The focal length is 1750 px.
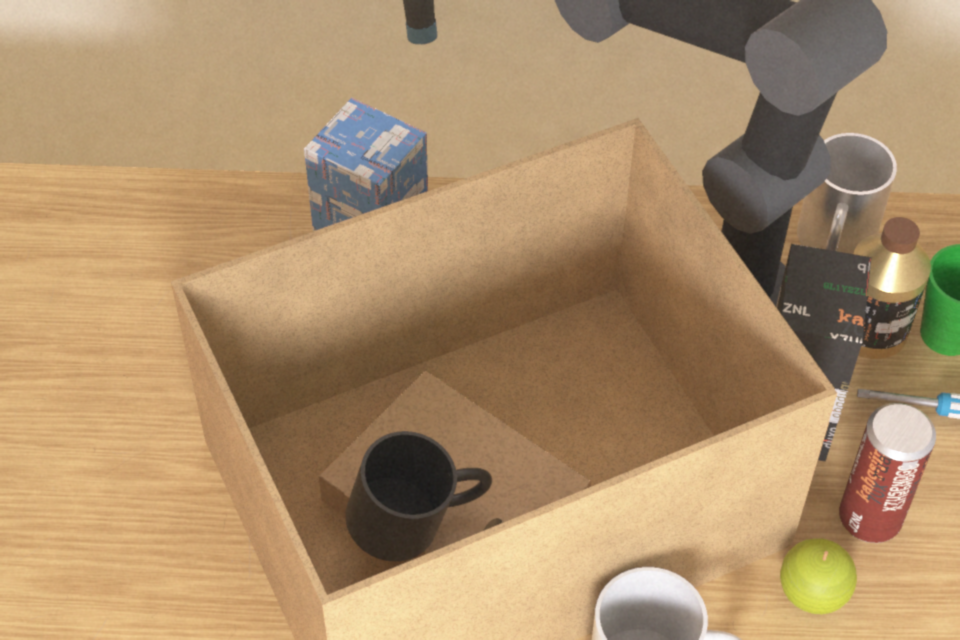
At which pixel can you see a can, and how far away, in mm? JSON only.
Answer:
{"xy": [886, 472], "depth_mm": 1350}

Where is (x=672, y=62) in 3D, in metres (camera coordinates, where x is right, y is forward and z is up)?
(0.216, 1.966, 0.289)

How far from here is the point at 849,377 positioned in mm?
1385

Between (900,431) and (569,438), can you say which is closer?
(900,431)

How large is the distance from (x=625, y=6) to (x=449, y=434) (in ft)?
1.242

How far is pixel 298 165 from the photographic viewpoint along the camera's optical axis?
212.7cm

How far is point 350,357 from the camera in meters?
1.485

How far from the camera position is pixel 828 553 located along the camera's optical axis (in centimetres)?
136.9

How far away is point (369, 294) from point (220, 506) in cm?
21.7

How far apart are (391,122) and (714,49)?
0.274m

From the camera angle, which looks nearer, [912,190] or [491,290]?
[491,290]

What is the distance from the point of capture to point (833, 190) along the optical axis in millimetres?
1542

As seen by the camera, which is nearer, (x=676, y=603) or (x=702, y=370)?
(x=676, y=603)

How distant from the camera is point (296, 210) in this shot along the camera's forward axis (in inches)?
64.89

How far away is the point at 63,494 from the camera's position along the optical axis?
4.788ft

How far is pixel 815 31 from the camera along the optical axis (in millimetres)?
1264

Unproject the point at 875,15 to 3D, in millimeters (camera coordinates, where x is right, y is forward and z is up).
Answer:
(290, 1285, 224)

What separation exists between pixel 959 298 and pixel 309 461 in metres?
0.594
